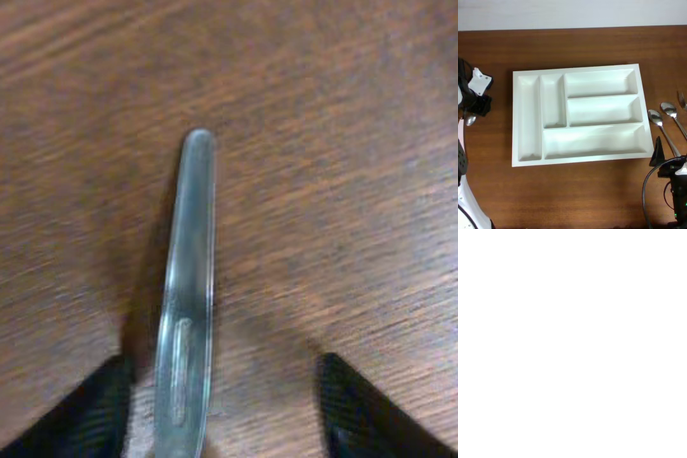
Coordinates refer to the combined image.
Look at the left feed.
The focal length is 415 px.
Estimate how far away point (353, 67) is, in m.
0.086
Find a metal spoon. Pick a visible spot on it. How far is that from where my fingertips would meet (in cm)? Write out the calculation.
Where the fingertips would meet: at (223, 375), depth ~ 9.5 cm
Metal spoon: at (190, 269), depth ~ 9.4 cm
Ahead = object depth - fingertip depth = 9.4 - 9.5 = -0.1 cm
Right of the fingertips ~ -0.8 cm
Down from the fingertips ~ -2.5 cm
Distance = sqrt(ahead**2 + right**2 + down**2) = sqrt((-0.1)**2 + (-0.8)**2 + (-2.5)**2) = 2.6 cm
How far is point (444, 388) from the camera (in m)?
0.100
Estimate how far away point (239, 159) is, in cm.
9.0
